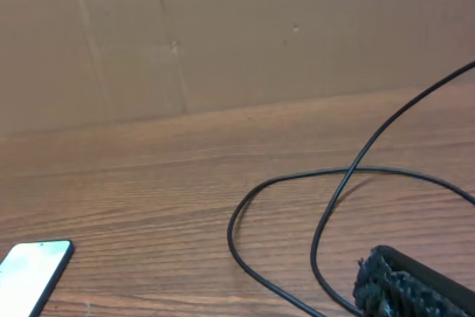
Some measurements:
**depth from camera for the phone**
around 0.38 m

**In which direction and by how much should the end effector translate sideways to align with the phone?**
0.15 m left

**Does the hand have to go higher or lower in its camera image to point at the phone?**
down

